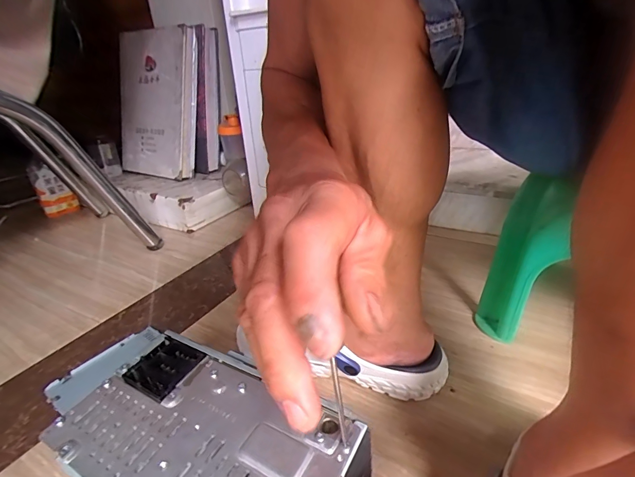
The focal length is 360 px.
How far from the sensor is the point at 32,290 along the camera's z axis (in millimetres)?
714

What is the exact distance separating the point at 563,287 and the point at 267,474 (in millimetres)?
543

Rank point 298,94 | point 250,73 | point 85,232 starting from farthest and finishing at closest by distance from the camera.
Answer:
point 85,232 > point 250,73 > point 298,94

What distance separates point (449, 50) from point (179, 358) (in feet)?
0.960

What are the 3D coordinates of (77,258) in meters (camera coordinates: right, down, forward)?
(-0.582, 0.048, 0.876)

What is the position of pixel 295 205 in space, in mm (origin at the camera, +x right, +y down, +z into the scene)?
(-11, -16, 175)

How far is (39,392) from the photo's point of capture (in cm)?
48.6

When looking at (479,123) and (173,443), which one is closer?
(173,443)

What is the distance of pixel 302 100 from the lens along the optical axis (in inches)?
13.60

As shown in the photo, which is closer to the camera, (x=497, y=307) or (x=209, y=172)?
(x=497, y=307)

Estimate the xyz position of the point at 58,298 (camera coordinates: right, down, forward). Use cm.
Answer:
(-50.1, 11.6, 70.0)

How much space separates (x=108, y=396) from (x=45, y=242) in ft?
2.838

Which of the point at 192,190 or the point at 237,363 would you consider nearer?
the point at 237,363

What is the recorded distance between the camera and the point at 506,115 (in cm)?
31.7

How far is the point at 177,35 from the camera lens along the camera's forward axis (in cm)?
100.6

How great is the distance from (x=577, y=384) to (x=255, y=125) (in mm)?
770

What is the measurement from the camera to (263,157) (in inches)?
34.52

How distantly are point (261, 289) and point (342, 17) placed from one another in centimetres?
19.2

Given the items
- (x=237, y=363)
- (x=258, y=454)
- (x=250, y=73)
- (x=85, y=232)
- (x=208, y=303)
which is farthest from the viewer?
(x=85, y=232)

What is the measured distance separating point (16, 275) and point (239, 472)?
0.807 m

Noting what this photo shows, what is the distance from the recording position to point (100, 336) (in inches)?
22.73

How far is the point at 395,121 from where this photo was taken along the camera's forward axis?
0.270m

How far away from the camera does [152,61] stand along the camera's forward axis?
1044mm
